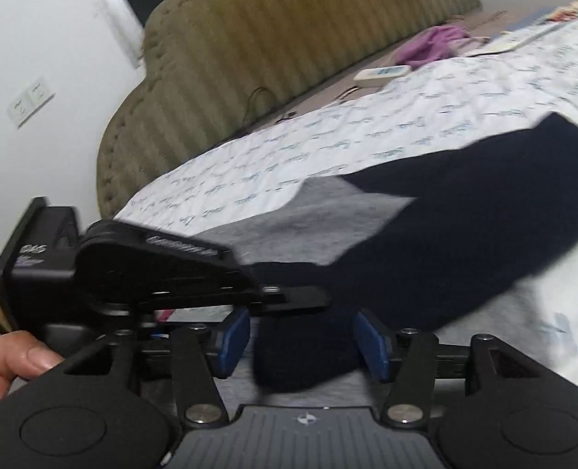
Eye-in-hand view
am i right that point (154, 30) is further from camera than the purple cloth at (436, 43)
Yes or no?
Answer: yes
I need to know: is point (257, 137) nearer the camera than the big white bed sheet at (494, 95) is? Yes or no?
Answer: no
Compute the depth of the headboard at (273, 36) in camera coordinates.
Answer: roughly 103.6 centimeters
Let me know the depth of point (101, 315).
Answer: roughly 13.1 centimeters
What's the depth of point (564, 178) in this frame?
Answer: roughly 16.6 centimeters
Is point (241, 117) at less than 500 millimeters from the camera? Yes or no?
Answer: no
